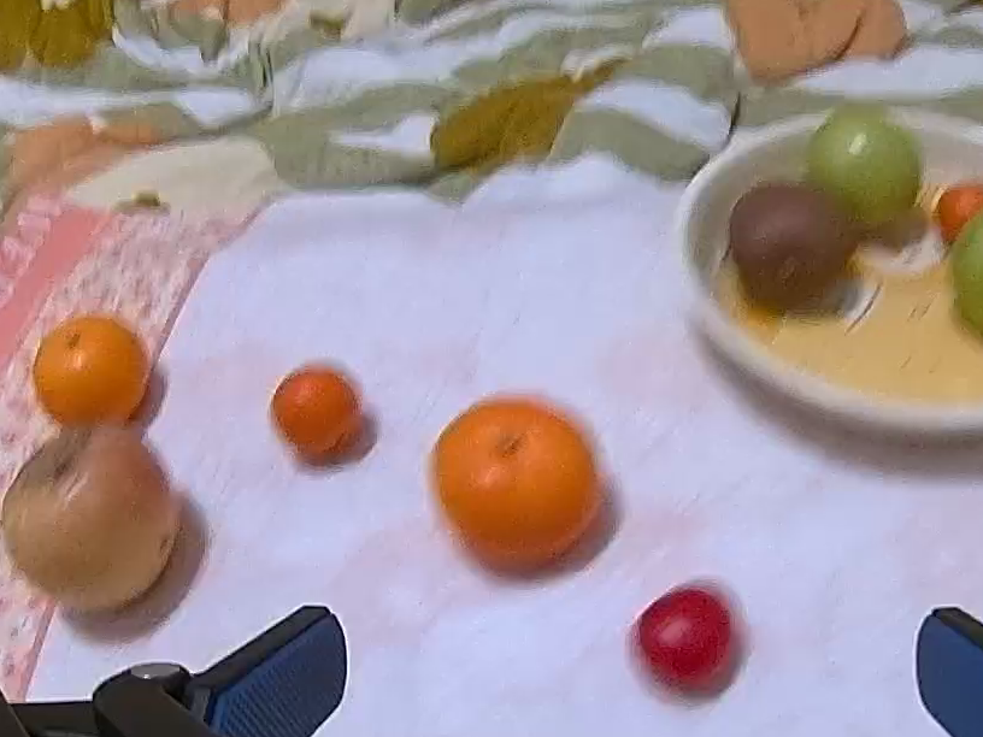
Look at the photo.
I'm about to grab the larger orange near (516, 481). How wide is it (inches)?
2.1 in.

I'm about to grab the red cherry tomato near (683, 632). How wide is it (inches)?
1.2 in.

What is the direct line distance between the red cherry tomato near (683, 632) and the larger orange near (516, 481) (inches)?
2.8 in.

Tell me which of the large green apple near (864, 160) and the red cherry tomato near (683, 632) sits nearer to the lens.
The red cherry tomato.

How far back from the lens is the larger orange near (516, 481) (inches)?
11.3 in.

